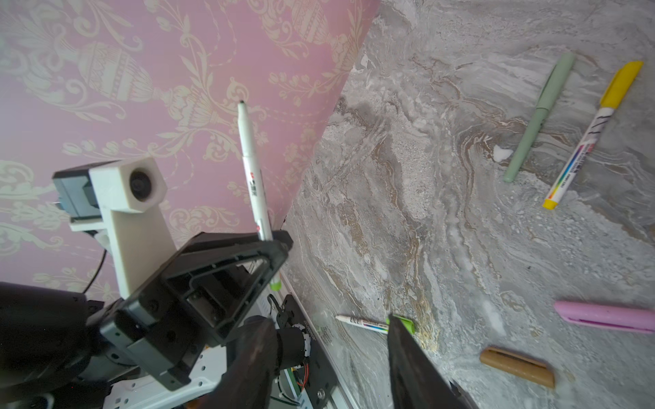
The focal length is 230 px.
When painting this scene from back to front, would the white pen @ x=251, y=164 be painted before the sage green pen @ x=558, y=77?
no
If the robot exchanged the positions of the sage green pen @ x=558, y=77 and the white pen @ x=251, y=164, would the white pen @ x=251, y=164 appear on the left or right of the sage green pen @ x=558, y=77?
right
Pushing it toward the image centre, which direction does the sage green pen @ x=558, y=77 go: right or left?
left
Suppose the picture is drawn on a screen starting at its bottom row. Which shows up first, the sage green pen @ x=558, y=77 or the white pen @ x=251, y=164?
the white pen
